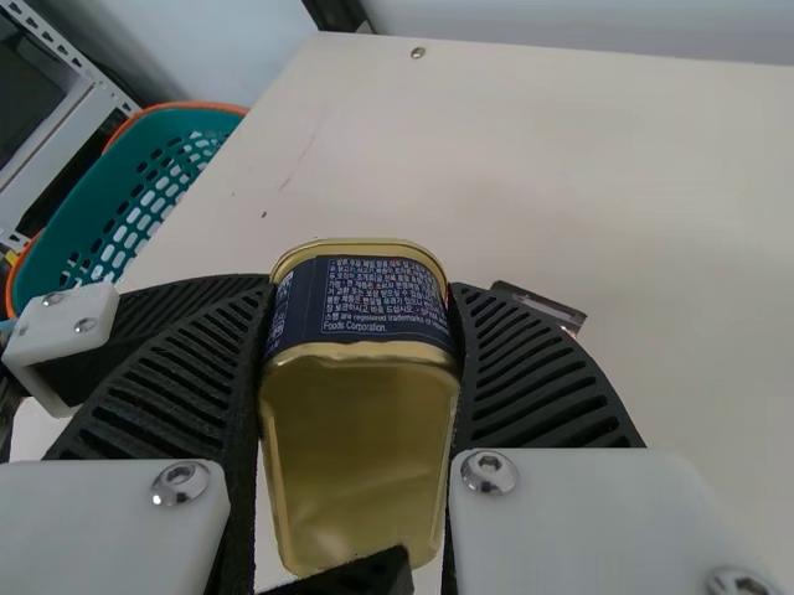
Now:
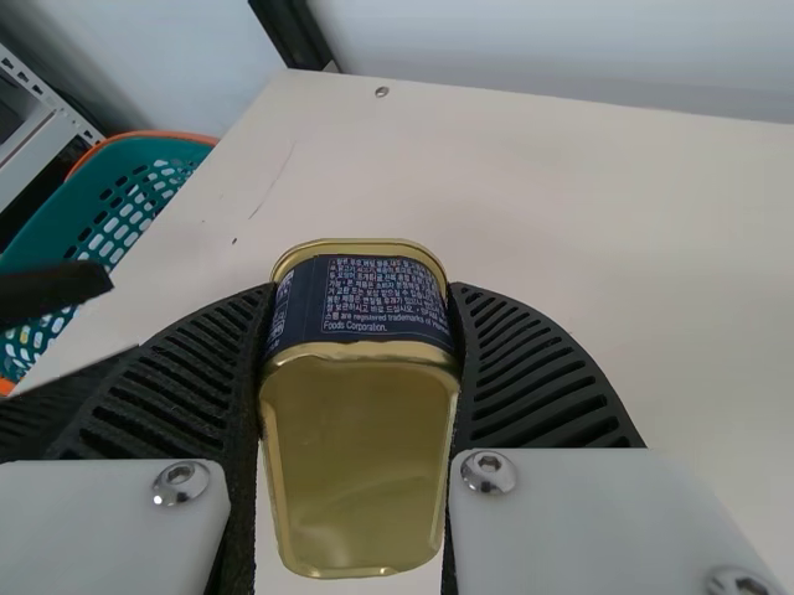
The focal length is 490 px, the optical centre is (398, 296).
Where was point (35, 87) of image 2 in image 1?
[74, 60]
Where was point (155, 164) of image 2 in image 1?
[190, 135]
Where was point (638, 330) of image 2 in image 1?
[699, 317]
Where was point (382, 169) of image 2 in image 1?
[417, 137]
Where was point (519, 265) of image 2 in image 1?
[564, 243]
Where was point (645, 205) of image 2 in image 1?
[712, 174]
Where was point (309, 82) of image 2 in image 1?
[341, 45]
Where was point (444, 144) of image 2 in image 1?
[484, 109]
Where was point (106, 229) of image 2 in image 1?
[142, 203]
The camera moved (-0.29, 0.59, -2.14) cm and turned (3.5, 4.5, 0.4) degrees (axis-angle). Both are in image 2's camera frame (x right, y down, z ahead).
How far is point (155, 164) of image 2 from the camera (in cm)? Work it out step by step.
In image 1: (190, 135)
Lens distortion: small
With the camera's turn undone = (190, 135) rotated by (-3.5, -4.5, -0.4) degrees = (146, 164)
Shift in x = 146 - 155 = -9 px, too small to triangulate
Depth by eye ≈ 76.0 cm
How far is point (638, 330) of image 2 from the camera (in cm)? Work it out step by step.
In image 1: (699, 317)
Lens distortion: small
With the camera's turn undone = (699, 317) rotated by (-3.5, -4.5, -0.4) degrees = (650, 344)
Shift in y = 344 - 330 = 14 px
Pixels from centre = 344 - 296 = 48 px
Depth = (focal length * move down - pixels from centre * move ahead) / shift = (490 * 0.59 - 48 * (-2.14)) / 14 = (289.1 - (-102.72)) / 14 = 391.82 / 14 = 28.0 cm
